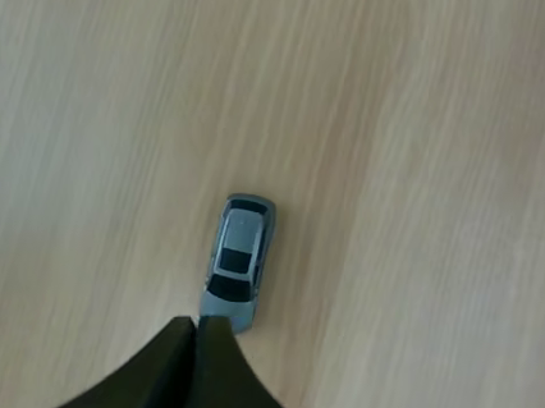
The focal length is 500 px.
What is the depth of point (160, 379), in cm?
8.2
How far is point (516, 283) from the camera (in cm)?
25.1
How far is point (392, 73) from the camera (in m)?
0.254
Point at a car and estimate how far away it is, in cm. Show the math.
Pixel: (244, 235)
Endpoints: (212, 256), (263, 268)
Apparent size = √((263 − 212)² + (268 − 256)²) = 52 px
Real size ≈ 2.5 cm
Depth = focal length × real size / apparent size = 500 × 2.5 / 52 = 24.0 cm
